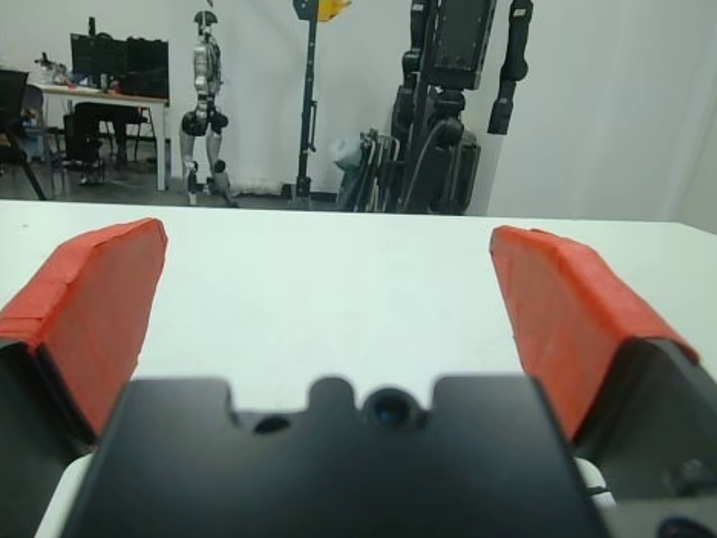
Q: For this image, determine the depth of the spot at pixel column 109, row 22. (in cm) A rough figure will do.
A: Maybe 377 centimetres.
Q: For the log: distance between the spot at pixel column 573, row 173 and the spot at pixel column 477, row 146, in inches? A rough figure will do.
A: approx 23 inches
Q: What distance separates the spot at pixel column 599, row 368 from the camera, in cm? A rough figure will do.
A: 8 centimetres or so.
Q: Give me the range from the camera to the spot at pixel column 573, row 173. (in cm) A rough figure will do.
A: Its depth is about 280 centimetres.
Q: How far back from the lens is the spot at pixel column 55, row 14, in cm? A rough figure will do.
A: About 370 centimetres from the camera.
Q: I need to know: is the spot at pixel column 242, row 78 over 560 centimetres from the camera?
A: nope
